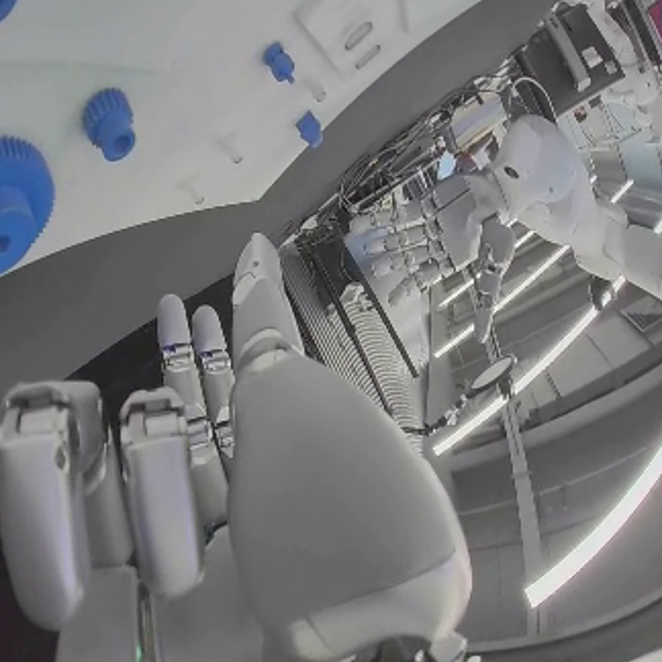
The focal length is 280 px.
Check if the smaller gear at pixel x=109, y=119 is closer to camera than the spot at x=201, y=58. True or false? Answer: true
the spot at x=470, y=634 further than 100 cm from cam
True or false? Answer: true
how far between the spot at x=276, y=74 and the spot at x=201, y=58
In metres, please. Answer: 0.048 m
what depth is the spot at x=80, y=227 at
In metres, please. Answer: 0.121 m
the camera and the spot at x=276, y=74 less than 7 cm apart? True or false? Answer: false
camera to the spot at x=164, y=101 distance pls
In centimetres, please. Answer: 10.6 cm
